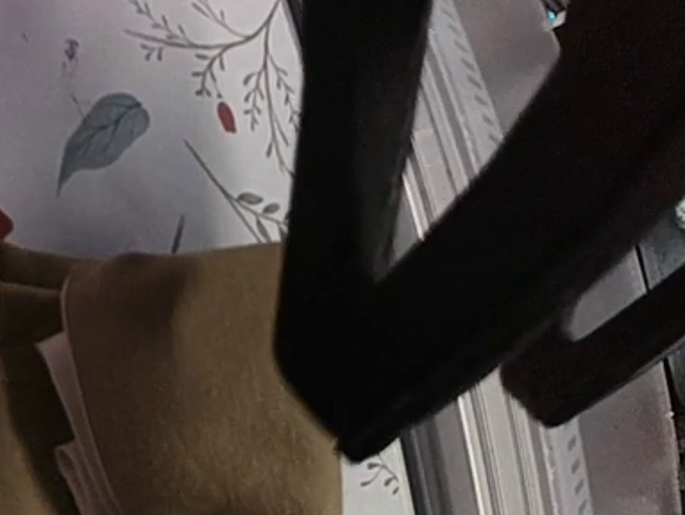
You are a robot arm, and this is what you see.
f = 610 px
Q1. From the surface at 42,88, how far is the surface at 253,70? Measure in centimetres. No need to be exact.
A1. 7 cm

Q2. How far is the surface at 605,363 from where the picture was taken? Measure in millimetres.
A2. 93 mm

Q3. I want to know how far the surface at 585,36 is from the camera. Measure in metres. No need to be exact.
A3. 0.04 m

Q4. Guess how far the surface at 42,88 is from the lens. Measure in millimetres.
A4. 103 mm

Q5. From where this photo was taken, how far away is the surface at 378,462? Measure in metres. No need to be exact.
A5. 0.15 m

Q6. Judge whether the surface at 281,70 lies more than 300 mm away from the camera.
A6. no

